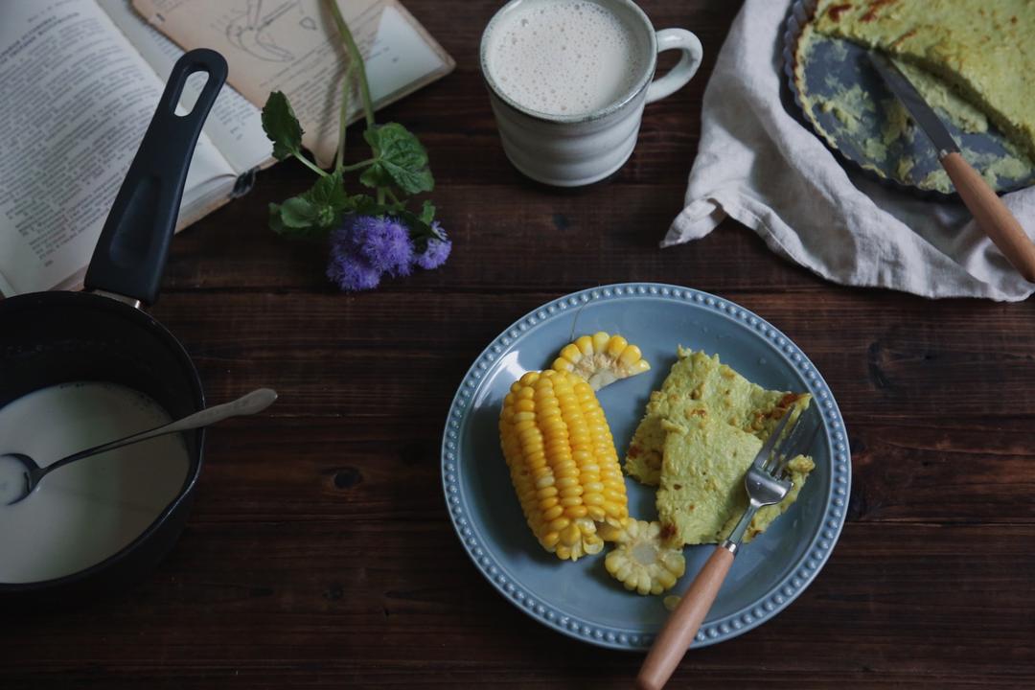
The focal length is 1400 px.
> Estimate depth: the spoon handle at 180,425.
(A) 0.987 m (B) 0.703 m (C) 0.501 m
(B) 0.703 m
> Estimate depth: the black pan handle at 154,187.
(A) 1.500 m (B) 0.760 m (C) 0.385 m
(B) 0.760 m
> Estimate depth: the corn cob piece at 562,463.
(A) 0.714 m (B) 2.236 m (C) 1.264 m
(A) 0.714 m
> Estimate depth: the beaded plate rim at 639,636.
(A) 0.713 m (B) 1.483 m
(A) 0.713 m
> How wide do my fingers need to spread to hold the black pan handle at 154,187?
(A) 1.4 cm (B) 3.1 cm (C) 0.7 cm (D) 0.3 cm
(B) 3.1 cm
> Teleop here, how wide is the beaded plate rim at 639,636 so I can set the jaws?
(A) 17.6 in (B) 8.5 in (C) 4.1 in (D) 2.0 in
(B) 8.5 in
